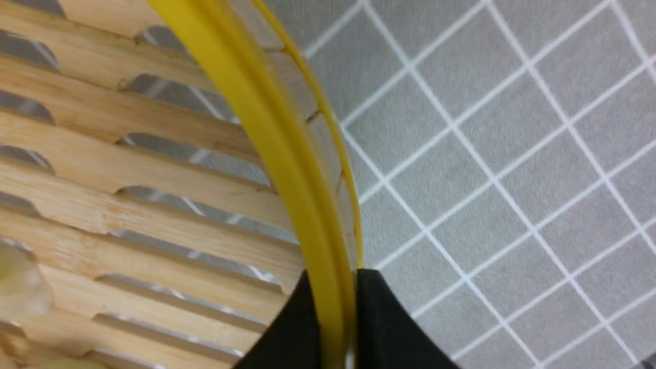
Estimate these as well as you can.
The 3D distance between the point at x=482, y=267 and the point at x=371, y=150 comes to 3.9 inches.
The 3D distance between the point at x=544, y=208 and the point at x=462, y=165 comes to 2.1 inches.
The 3D distance between the point at x=404, y=79 and the point at x=539, y=39 comes to 2.8 inches.
The nearer to the camera, of the point at x=539, y=39 and the point at x=277, y=154, is the point at x=277, y=154.
The depth of the point at x=462, y=165 is 10.2 inches.
As far as I can tell, the point at x=482, y=267 is 10.9 inches from the camera.
The point at x=404, y=79 has a depth from the camera of 9.7 inches.
